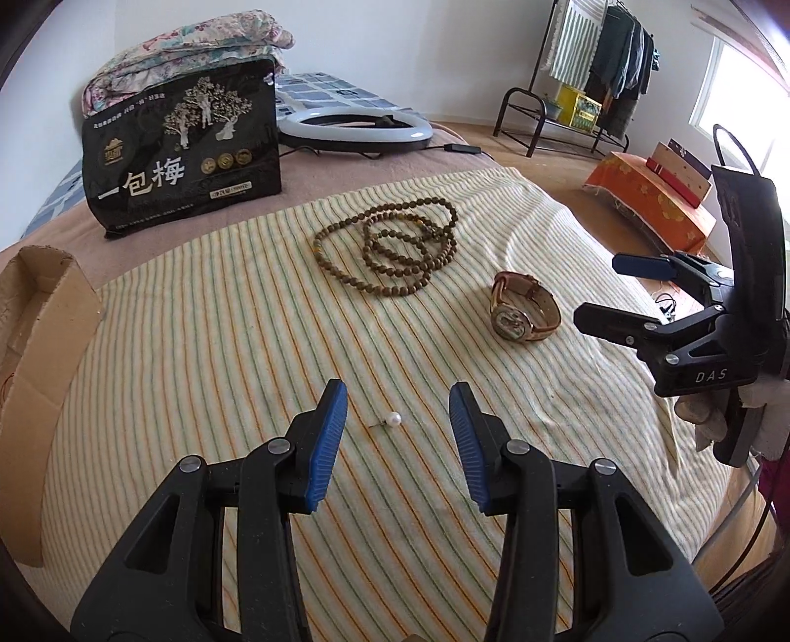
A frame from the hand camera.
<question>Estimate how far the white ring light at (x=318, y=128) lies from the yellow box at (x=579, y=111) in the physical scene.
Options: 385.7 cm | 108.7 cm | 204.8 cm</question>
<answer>204.8 cm</answer>
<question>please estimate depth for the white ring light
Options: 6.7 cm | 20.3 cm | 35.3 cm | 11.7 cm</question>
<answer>35.3 cm</answer>
